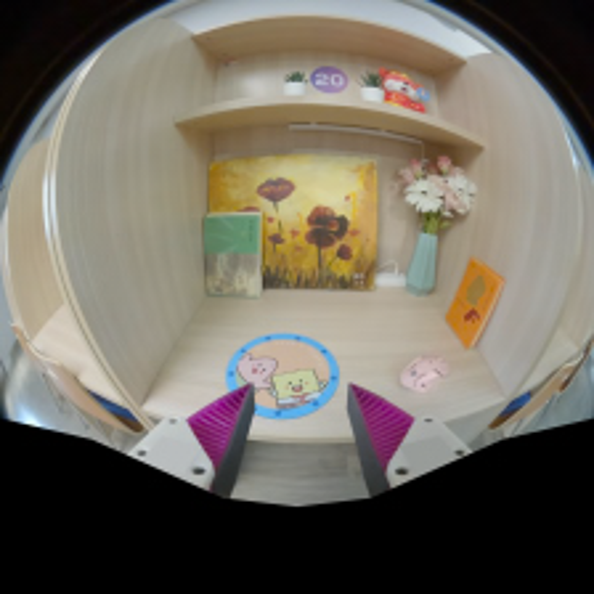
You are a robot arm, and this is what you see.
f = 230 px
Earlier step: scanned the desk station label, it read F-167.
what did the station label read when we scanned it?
F-167

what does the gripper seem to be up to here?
It looks like it's about to handle something on the desk, with its jaws open and empty, but the exact task isn't clear.

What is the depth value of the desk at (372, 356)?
45.7 cm

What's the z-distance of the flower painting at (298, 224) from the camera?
63.4 cm

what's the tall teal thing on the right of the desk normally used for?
It's a vase, used for holding flowers.

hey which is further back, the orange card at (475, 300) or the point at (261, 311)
the point at (261, 311)

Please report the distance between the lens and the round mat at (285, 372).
42.3 cm

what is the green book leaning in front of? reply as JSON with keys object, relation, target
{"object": "green book", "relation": "in front of", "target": "yellow flower painting"}

